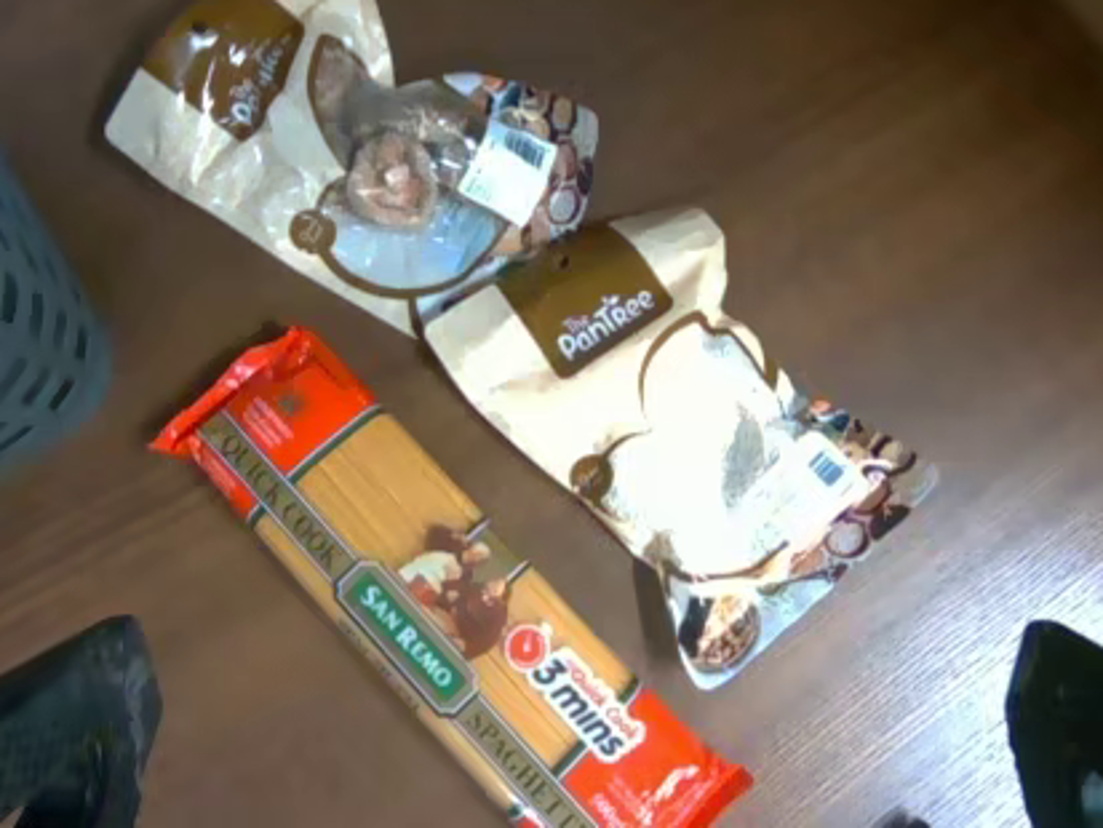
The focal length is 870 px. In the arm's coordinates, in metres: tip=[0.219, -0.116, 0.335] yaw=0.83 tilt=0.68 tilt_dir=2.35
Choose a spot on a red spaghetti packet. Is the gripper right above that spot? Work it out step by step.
Red spaghetti packet: at (567, 738)
Spot straight below the gripper: (557, 592)
Offset right in the picture: about 0.005 m
Offset up in the picture: about -0.063 m
Picture right, in the arm's axes = (cos(yaw), sin(yaw)) = (cos(0.83), sin(0.83)) = (0.675, 0.738)
Picture up, in the arm's axes = (-sin(yaw), cos(yaw)) = (-0.738, 0.675)
Move = offset right * picture right + offset up * picture up = 0.005 * (0.675, 0.738) + (-0.063) * (-0.738, 0.675) = (0.050, -0.039) m
Target = tip + move = (0.219, -0.116) + (0.050, -0.039) = (0.269, -0.155) m
Length of the move = sqrt(0.050^2 + (-0.039)^2) = 0.063 m
Lined up (within 0.02 m)? 0.063 >= 0.02, so no
